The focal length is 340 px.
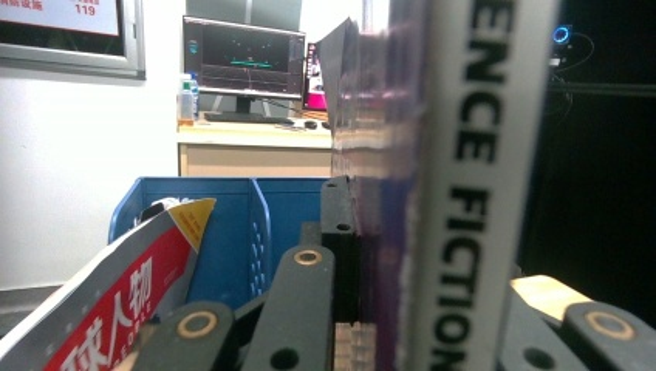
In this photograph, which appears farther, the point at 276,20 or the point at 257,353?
the point at 276,20

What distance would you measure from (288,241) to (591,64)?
1612 mm

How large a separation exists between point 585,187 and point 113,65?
6.248 ft

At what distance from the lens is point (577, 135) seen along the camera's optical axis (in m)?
1.414

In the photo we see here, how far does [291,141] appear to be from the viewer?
146.3cm

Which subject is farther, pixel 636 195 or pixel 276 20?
pixel 276 20

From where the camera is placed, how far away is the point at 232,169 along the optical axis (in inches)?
56.44

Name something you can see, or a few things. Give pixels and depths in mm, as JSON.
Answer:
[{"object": "rack", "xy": [234, 224], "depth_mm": 279}, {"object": "red-covered magazine", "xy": [116, 302], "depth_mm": 154}]

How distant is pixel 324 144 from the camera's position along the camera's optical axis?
152.2 cm

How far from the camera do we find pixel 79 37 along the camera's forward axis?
1.135m

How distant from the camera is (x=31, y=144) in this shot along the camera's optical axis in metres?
1.166

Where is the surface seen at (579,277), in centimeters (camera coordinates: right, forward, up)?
(109.1, 144.0, -40.3)

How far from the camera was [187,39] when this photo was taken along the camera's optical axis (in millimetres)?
1614

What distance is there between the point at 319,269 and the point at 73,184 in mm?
1513

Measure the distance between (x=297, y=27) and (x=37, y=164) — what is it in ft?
4.941

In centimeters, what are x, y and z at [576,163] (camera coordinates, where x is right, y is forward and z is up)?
(106.8, 142.7, 9.3)

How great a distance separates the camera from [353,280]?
88mm

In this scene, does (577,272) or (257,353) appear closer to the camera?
(257,353)
